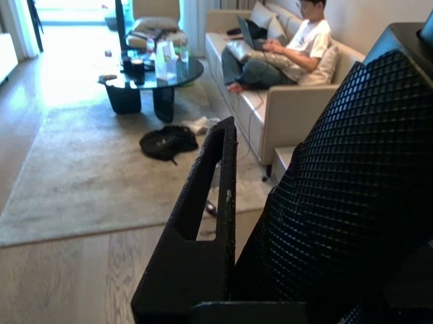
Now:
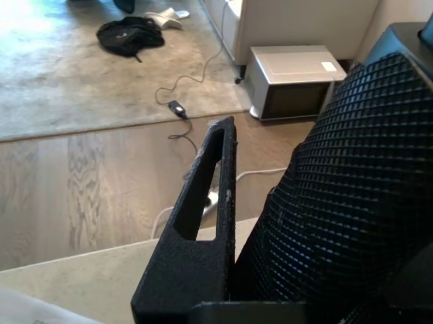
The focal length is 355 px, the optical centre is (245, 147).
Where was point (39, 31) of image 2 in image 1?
[91, 141]
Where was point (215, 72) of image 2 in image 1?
[244, 172]
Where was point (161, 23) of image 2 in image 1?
[195, 130]
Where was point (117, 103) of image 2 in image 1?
[155, 202]
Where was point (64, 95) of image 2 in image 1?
[109, 196]
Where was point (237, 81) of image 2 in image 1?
[264, 179]
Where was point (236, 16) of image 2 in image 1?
[261, 121]
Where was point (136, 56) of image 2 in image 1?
[173, 160]
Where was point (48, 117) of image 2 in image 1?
[94, 217]
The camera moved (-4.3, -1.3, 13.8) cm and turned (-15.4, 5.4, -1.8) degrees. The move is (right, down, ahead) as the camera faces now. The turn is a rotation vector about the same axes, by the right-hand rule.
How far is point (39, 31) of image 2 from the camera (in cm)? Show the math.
Match in image 1: (91, 141)
Lens distortion: small
Corrected for the turn = (91, 141) rotated by (15.4, -5.4, 1.8) degrees = (43, 34)
Disparity in x = 43 − 39 = 4 px, too small to triangulate
Depth ≈ 218.4 cm
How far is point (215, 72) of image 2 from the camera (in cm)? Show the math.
Match in image 1: (244, 172)
Lens distortion: small
Corrected for the turn = (244, 172) rotated by (15.4, -5.4, 1.8) degrees = (211, 75)
Disparity in x = 211 − 215 = -4 px, too small to triangulate
Depth ≈ 216.0 cm
